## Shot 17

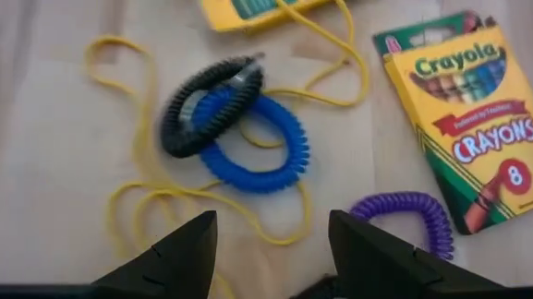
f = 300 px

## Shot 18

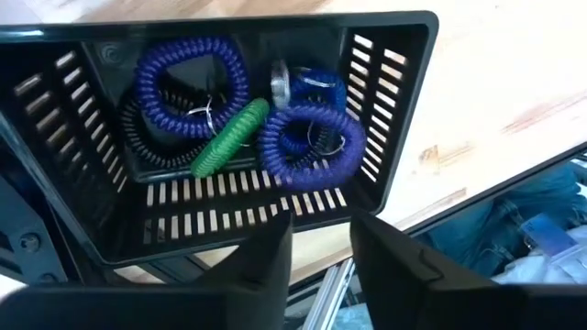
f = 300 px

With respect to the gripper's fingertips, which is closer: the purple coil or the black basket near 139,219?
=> the purple coil
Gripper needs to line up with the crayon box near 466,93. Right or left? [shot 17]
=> right
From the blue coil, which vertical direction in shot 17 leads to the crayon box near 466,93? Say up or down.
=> up
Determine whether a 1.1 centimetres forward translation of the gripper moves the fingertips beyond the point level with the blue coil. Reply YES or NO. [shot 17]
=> NO
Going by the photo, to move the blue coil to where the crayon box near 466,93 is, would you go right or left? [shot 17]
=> right
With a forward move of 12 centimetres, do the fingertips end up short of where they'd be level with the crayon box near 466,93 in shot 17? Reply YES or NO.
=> NO
